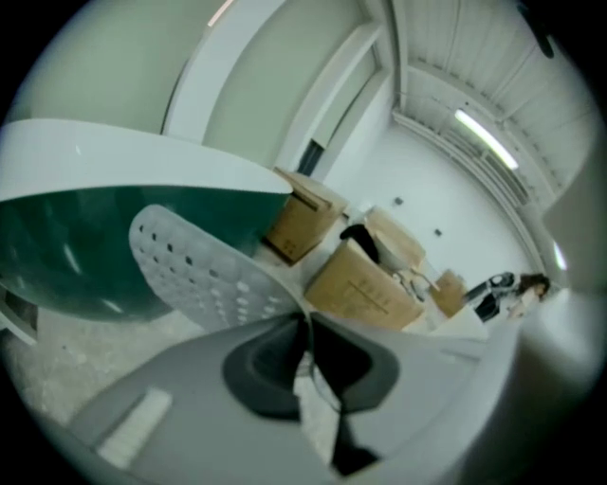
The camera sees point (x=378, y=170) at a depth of 2619 millimeters.
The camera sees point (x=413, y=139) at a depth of 2106 millimeters.
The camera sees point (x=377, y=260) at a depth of 667 millimeters.
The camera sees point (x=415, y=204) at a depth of 2451 millimeters.
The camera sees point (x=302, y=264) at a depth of 1095 millimeters.
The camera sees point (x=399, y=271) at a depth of 669 millimeters.
